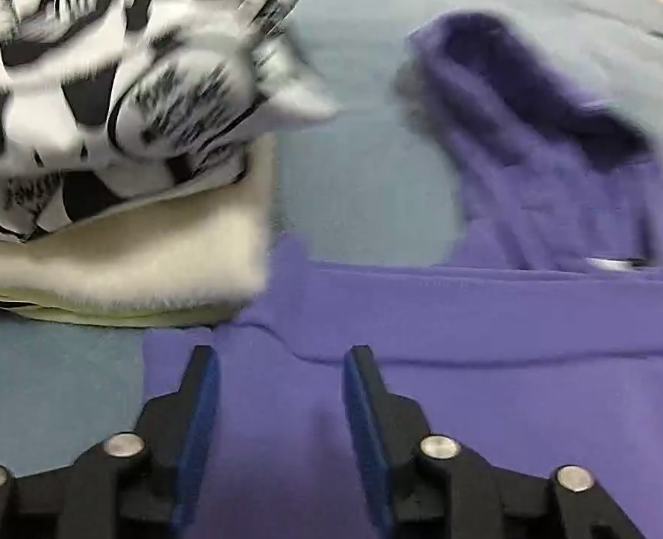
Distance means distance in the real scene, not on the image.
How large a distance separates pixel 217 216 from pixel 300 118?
0.188 ft

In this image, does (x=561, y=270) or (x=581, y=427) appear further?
(x=561, y=270)

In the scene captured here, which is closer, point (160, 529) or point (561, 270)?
point (160, 529)

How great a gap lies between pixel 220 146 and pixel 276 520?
5.66 inches

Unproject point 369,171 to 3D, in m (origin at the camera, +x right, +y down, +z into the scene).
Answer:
(0.026, -0.063, 0.292)

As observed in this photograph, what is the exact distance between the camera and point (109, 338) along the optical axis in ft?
0.683

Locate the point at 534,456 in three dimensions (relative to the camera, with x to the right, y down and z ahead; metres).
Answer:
(0.088, 0.079, 0.170)

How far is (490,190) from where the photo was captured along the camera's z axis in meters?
0.259

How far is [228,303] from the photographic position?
19.4cm

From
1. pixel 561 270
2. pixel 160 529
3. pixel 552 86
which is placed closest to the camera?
pixel 160 529

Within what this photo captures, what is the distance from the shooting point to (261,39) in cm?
15.9

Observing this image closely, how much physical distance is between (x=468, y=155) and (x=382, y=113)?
3.33 inches

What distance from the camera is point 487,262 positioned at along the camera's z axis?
228mm

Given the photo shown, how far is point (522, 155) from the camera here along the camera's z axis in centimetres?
25.4

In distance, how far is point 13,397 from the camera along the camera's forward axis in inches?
7.11

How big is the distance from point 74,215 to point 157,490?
5.41 inches

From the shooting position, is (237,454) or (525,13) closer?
(237,454)

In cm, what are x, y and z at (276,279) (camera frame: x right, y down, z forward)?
(-2.5, 0.5, 20.6)

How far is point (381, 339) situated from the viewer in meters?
0.200

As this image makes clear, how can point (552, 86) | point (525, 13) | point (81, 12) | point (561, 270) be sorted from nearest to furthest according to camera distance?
point (81, 12) < point (561, 270) < point (552, 86) < point (525, 13)

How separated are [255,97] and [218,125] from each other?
0.016 metres

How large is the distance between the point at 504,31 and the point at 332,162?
0.154 m

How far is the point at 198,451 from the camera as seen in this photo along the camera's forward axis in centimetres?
8.2
